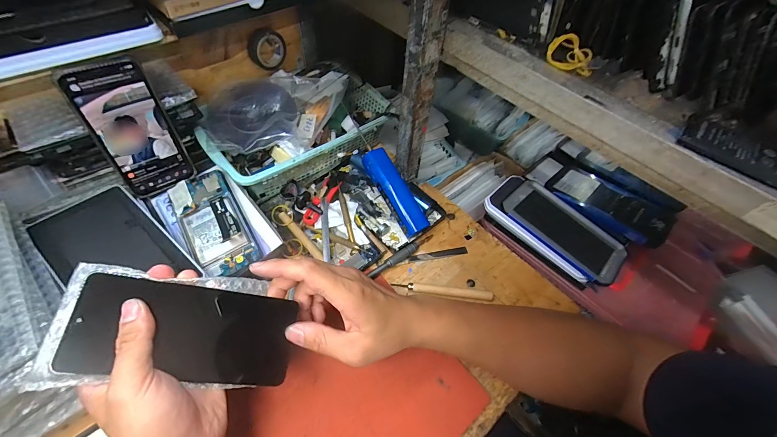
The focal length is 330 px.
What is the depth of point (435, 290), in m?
0.415
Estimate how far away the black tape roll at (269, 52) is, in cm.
50.4
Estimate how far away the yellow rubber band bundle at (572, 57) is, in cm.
30.8
